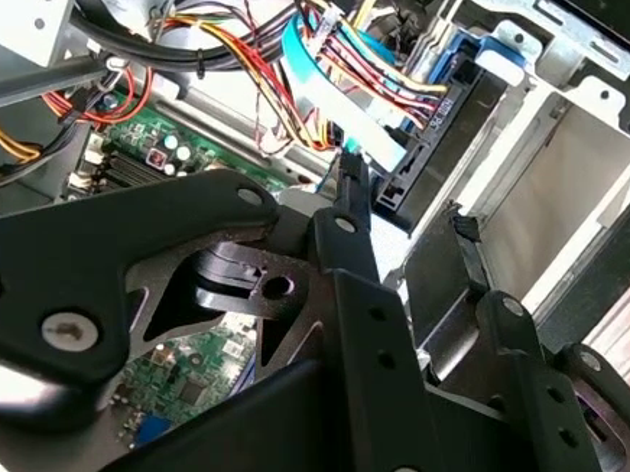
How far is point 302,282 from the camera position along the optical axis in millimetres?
111

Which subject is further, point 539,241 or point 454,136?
point 539,241

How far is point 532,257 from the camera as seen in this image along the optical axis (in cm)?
27.0

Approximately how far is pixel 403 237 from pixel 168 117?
207mm

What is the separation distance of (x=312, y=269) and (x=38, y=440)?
0.170 feet

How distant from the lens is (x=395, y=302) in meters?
0.094

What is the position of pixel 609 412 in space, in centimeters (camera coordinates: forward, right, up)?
(10.4, 5.7, -3.4)

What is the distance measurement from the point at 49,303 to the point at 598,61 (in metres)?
0.173

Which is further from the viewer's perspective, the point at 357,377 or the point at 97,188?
the point at 97,188

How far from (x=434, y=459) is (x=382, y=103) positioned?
0.155m

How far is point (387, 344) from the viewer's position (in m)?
0.083

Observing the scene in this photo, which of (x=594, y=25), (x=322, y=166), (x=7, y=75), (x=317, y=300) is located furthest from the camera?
(x=322, y=166)

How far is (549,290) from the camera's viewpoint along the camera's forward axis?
8.20 inches

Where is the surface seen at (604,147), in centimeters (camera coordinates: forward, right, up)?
(22.9, 12.1, 3.7)

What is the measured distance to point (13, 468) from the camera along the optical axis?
6.3 cm

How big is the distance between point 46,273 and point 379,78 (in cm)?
14.6

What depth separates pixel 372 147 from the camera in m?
0.163

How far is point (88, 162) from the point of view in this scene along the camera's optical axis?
0.355 meters

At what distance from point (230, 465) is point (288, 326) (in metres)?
0.051

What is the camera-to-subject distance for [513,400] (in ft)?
0.299

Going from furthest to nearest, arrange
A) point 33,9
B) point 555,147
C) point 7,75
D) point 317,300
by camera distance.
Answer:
point 555,147
point 7,75
point 33,9
point 317,300

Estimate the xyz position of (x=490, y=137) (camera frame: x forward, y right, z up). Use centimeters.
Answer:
(20.9, 6.5, 3.7)

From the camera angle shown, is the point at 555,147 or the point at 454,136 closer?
the point at 454,136
